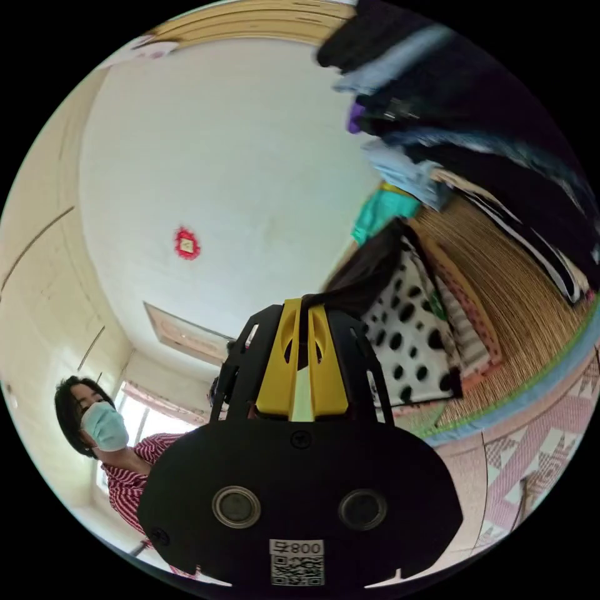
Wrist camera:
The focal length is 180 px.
Q: Is the surface at (230,166) more in the foreground than the surface at (189,370)?
A: Yes
Q: Find how much deeper the surface at (167,380) is than the surface at (195,258) in this image.
A: 1.76 m
Q: From the camera's viewpoint, is the surface at (250,244) closer in than the surface at (235,320)?
A: Yes
Q: The surface at (202,327) — depth?
A: 2.09 m
Q: how far between the surface at (250,244) and the surface at (195,258)
A: 0.57 m
